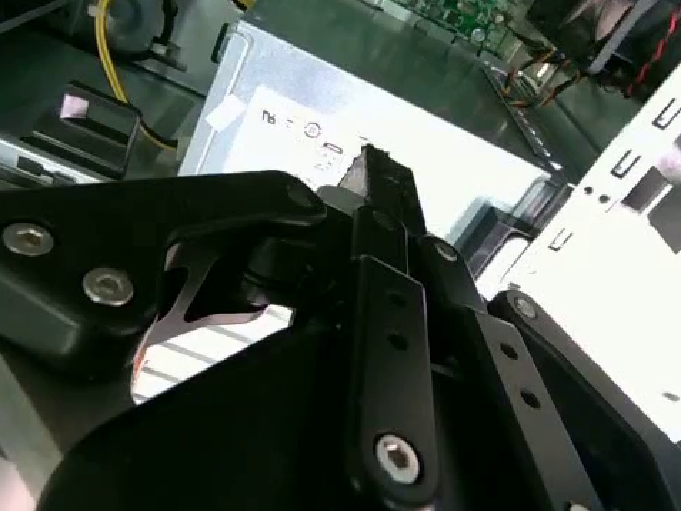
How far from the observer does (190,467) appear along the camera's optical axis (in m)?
0.064

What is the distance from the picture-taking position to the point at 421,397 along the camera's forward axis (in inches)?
3.08

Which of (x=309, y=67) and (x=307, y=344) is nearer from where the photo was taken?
(x=307, y=344)

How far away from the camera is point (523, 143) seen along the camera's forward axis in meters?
0.238

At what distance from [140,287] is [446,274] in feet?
0.212

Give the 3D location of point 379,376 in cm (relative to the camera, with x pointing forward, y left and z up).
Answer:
(7.8, -0.5, -1.6)

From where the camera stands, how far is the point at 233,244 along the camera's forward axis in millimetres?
106

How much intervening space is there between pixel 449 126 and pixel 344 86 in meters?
0.042

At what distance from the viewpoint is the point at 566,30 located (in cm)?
23.5

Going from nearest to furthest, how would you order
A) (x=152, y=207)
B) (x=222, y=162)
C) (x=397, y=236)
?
(x=152, y=207), (x=397, y=236), (x=222, y=162)

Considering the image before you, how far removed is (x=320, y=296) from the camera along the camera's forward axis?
11.2 cm

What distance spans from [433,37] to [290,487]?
318mm

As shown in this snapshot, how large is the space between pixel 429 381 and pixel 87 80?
0.979 feet

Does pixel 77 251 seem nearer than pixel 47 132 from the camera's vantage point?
Yes

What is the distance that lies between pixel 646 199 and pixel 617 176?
0.587 ft

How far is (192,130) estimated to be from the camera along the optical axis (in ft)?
1.058

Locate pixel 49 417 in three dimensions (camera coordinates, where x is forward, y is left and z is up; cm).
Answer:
(7.0, 3.6, -2.0)

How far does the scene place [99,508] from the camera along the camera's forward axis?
5.5 cm

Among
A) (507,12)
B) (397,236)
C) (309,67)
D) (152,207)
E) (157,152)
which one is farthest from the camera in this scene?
(507,12)

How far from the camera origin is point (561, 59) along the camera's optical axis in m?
0.279

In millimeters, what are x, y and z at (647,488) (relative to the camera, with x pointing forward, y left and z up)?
(88, -47, -36)

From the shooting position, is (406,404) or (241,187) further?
(241,187)

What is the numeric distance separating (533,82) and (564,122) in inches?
1.57
